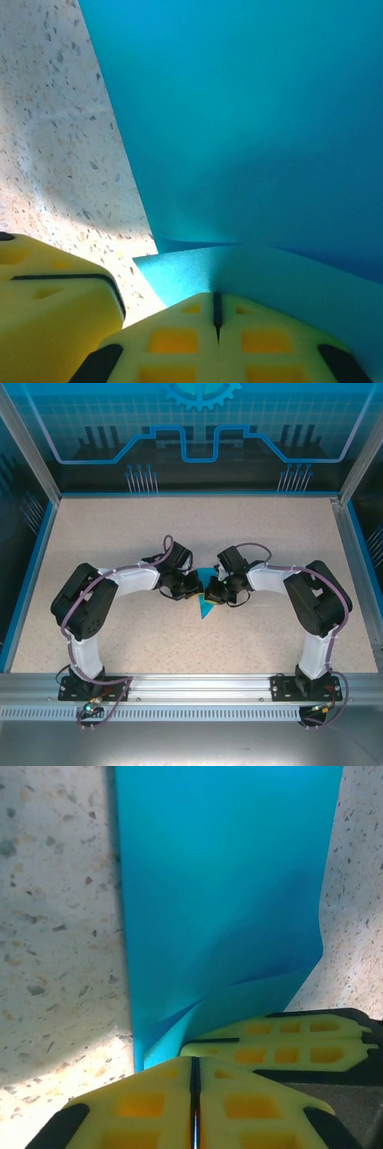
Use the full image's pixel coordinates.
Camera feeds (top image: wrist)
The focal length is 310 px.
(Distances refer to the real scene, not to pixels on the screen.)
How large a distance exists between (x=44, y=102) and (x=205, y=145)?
0.075m

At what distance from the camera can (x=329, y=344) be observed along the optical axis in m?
0.060

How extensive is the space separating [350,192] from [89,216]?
0.101 metres

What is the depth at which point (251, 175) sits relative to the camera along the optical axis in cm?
6.7

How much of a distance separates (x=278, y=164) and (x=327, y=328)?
38 millimetres

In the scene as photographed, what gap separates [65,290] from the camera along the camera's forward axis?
0.069m

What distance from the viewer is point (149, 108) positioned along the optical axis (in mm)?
82

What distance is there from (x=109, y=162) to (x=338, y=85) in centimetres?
7.4

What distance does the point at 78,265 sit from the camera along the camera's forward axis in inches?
3.19

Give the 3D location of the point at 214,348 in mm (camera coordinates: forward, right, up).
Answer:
(61, 5, -31)

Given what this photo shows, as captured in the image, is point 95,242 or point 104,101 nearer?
point 104,101

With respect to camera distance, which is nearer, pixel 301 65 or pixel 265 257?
pixel 301 65

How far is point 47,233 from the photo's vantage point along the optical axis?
16.5cm

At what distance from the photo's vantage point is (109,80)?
8.8 centimetres

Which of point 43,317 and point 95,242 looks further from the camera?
point 95,242

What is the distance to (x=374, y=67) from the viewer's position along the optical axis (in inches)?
1.79

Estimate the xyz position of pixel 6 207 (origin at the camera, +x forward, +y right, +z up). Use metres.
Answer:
(0.193, -0.109, -0.010)
